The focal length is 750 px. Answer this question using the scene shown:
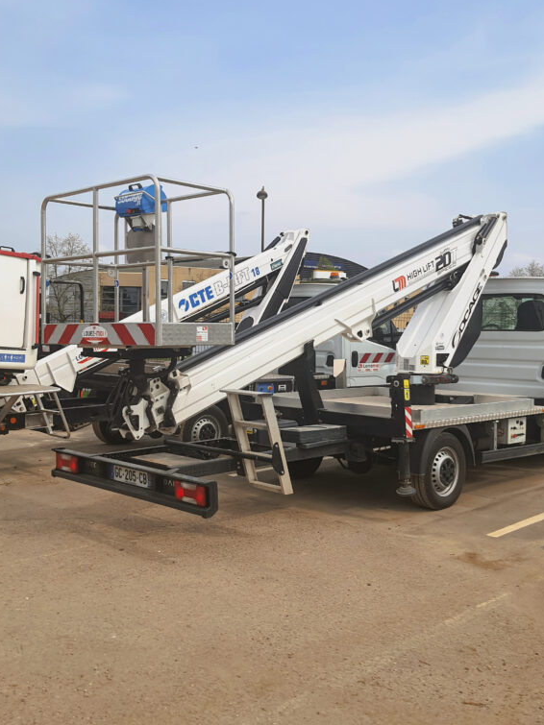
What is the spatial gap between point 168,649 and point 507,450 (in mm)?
5028

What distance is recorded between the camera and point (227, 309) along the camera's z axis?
11686mm

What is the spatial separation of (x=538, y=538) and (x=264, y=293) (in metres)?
6.89

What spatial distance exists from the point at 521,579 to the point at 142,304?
11.6 ft

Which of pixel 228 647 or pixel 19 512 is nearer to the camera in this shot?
pixel 228 647

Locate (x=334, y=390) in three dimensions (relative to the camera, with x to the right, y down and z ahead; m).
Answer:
(0.81, 0.36, 9.61)

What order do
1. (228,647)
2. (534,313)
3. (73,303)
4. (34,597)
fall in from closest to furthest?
(228,647)
(34,597)
(534,313)
(73,303)

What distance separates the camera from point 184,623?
4529 mm

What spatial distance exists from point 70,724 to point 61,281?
22.4 feet

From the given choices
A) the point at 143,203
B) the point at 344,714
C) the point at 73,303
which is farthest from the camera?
the point at 73,303

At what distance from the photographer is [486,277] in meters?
8.98

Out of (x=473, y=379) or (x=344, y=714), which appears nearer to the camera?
(x=344, y=714)

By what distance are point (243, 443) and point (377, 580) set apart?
1.79 metres

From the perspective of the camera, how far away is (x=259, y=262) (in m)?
11.9

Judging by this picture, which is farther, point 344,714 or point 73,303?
point 73,303

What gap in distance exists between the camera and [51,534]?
6511mm

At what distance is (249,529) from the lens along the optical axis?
6.68 m

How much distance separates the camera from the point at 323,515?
719 cm

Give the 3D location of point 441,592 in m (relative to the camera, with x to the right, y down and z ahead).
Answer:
(1.15, 1.55, 5.06)

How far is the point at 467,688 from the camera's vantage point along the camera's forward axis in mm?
3749

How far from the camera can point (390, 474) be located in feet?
30.7

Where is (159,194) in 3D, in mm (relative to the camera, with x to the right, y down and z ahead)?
(-843, -1257, 5556)

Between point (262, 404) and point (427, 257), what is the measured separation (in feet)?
10.0
